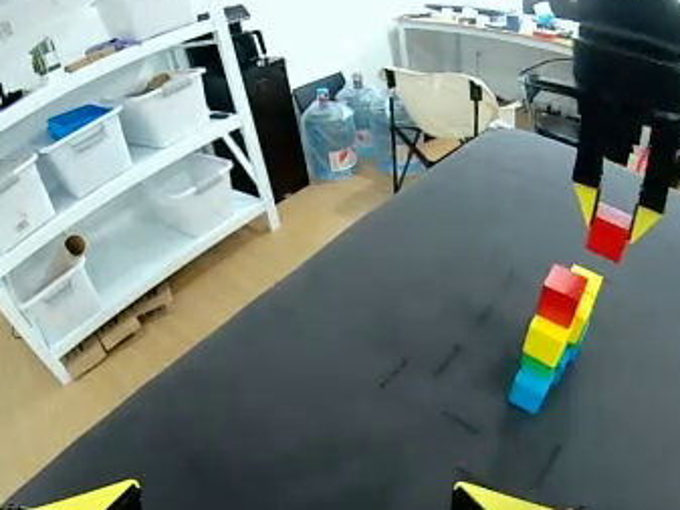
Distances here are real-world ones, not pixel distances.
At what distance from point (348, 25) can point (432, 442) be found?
2.615m

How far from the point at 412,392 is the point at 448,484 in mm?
93

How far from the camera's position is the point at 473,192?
0.614 metres

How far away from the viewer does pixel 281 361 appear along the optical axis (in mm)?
399

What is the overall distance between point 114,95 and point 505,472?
1.852 meters

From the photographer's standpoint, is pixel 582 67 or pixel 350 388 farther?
pixel 350 388

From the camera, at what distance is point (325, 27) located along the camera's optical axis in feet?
7.506

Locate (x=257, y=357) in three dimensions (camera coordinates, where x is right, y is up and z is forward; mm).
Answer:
(-82, -101, 406)

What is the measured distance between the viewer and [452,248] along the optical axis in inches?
20.13

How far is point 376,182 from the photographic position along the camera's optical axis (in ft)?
7.043

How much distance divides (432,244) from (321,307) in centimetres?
16.6

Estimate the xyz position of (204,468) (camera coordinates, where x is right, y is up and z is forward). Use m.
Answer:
(-0.113, -0.178, 0.312)

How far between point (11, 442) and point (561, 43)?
3.098m

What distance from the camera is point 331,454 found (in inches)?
12.44

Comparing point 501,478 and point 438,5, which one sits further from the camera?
point 438,5

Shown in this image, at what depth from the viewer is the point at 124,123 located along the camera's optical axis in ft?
4.560

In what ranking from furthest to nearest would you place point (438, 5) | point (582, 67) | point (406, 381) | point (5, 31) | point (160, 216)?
point (438, 5) > point (160, 216) > point (5, 31) > point (406, 381) > point (582, 67)

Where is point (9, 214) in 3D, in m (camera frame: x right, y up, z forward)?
(-0.993, 0.176, 1.012)

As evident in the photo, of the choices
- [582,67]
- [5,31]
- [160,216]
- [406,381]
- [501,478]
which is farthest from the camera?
[160,216]

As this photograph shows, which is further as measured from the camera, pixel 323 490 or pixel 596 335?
pixel 596 335

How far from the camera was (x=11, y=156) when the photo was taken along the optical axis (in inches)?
46.14

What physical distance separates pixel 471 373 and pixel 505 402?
43 millimetres

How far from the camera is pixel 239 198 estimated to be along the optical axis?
185.8 centimetres
